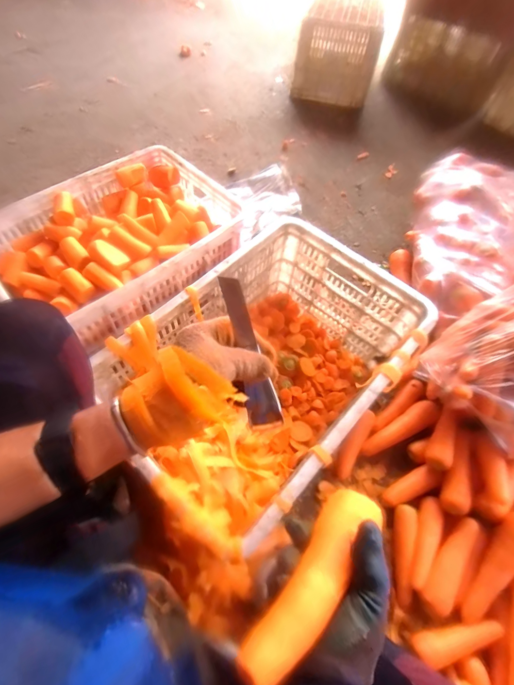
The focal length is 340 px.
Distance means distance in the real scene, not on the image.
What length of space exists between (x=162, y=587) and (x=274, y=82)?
6.358 feet

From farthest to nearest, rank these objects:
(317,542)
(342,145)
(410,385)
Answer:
1. (342,145)
2. (410,385)
3. (317,542)

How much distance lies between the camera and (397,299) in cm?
64.5

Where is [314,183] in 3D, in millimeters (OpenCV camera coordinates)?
(203, -572, 1207)

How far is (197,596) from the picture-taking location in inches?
22.90

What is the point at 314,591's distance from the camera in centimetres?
29.4

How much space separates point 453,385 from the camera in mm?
690

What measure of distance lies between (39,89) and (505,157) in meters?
1.942

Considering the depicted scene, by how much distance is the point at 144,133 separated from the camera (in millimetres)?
1263

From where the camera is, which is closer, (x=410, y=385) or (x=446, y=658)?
(x=446, y=658)

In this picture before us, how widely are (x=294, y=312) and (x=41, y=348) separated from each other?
58.6 cm

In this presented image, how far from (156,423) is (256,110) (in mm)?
1573

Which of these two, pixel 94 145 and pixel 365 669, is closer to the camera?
pixel 365 669

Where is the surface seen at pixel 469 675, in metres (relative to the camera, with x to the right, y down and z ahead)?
(0.334, 0.524, 0.584)

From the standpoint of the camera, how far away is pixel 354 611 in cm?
29.3

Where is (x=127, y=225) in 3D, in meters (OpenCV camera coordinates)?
(-0.279, -0.253, 0.704)

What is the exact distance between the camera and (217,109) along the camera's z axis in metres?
1.373

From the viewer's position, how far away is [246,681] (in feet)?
0.843

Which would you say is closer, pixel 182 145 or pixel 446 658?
pixel 446 658

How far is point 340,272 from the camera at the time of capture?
2.264 ft

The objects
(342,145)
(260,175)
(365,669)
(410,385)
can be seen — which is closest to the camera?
(365,669)

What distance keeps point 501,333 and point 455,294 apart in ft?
0.463

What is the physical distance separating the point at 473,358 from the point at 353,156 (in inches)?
38.01
